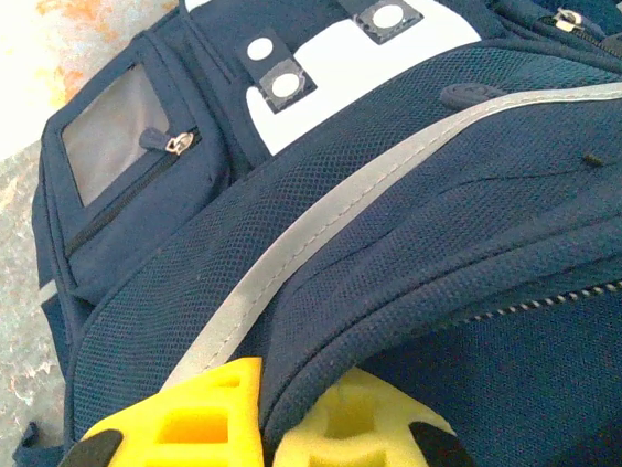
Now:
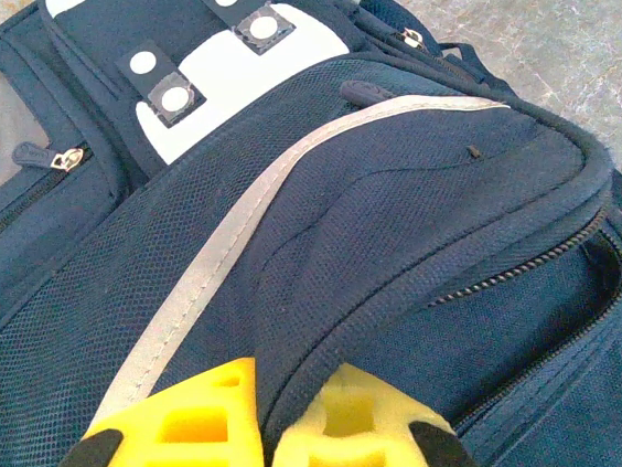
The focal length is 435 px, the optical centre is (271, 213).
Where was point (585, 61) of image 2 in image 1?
out of view
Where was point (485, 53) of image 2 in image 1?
out of view
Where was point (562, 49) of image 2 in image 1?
out of view
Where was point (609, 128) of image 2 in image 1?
out of view
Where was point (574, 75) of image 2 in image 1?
out of view
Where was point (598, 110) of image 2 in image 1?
out of view
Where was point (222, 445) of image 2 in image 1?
on the gripper
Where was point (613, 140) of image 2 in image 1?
out of view
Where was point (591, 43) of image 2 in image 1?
out of view
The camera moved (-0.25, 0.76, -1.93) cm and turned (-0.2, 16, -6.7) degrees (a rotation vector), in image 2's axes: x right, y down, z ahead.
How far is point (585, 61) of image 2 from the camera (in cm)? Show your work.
Same point in image 1: out of view, so can't triangulate
Depth ≈ 37.2 cm
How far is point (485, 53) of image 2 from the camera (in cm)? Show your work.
Same point in image 1: out of view, so can't triangulate
Depth ≈ 37.5 cm
